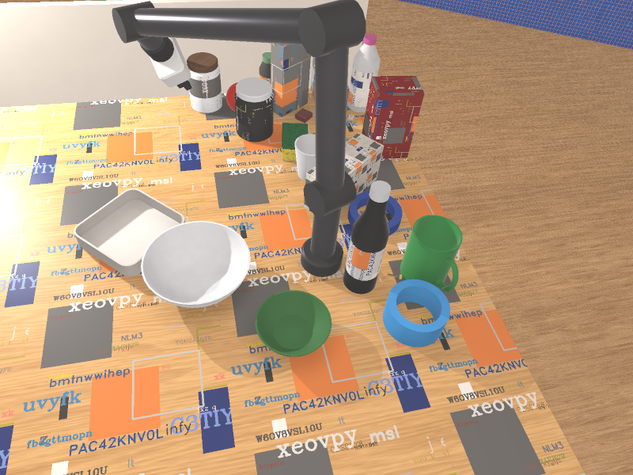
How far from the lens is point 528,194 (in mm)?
2459

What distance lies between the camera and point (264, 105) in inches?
42.76

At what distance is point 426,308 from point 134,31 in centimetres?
69.8

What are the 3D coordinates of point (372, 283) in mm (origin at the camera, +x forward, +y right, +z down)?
(883, 98, 81)

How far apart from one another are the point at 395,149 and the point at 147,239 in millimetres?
568

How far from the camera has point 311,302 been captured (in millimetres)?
847

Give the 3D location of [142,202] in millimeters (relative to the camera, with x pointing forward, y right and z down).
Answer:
(1000, -347, -70)

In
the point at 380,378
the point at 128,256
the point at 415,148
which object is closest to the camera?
the point at 380,378

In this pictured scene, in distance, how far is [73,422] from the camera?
71.2 cm

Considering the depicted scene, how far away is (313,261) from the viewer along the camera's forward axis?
0.892 metres

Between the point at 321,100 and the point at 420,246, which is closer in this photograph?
the point at 321,100

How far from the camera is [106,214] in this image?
3.154 feet

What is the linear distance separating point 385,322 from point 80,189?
0.662m

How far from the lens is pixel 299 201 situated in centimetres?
103.9

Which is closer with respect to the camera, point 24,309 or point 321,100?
point 321,100

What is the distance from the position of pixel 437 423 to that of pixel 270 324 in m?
0.302

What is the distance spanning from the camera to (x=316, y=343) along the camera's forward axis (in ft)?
2.647
